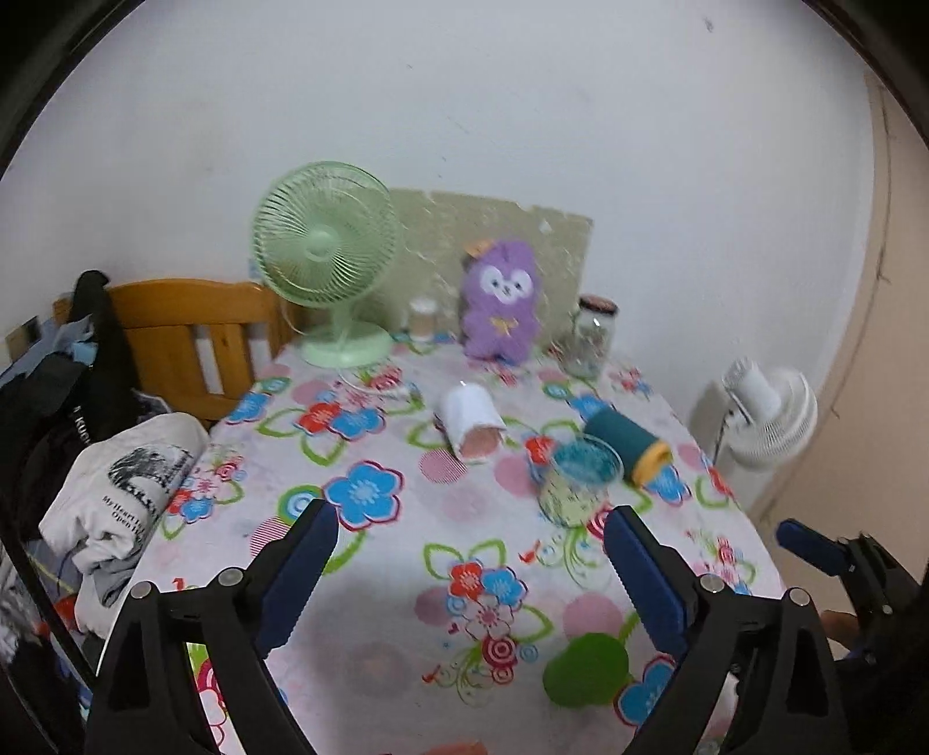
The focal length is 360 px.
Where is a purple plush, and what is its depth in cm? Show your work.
Pixel: (501, 281)
Endpoints: (465, 301), (536, 301)
Span in pixels = 536 - 465 = 71 px
Physical span: about 12.5 cm
Depth = focal length * physical span / span in pixels = 360 * 12.5 / 71 = 63.4 cm
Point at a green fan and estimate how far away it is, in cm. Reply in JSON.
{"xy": [327, 226], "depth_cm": 39.9}
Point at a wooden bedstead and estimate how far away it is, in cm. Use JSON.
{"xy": [169, 302], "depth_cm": 57.2}
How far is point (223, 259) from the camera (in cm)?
57.8
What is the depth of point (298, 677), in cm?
18.3
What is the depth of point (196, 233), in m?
0.533
